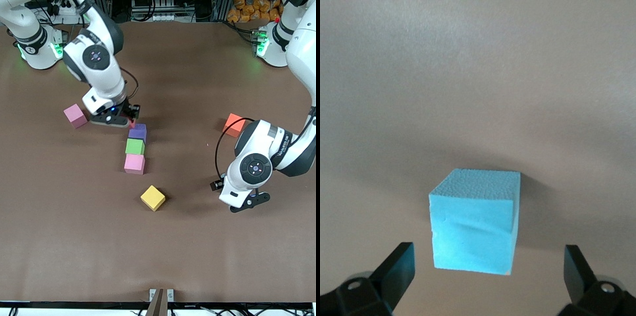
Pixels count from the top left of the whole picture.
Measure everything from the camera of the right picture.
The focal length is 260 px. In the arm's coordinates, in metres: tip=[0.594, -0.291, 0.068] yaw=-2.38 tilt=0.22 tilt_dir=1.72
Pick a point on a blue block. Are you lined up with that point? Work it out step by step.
Blue block: at (476, 220)
Where the gripper would land: (493, 243)
Offset right in the image ~ -0.012 m
Offset up in the image ~ 0.018 m
Image right, in the arm's axes = (cos(yaw), sin(yaw)) = (cos(-2.38), sin(-2.38)) = (-0.724, -0.690)
Image up, in the arm's axes = (-sin(yaw), cos(yaw)) = (0.690, -0.724)
Move = offset right * image right + offset up * image up = -0.012 * (-0.724, -0.690) + 0.018 * (0.690, -0.724) = (0.021, -0.005) m
New position = tip + move = (0.594, -0.291) + (0.021, -0.005) = (0.615, -0.296) m
Distance to move = sqrt(0.021**2 + (-0.005)**2) = 0.022 m
Lined up (within 0.02 m)? 0.022 >= 0.02, so no
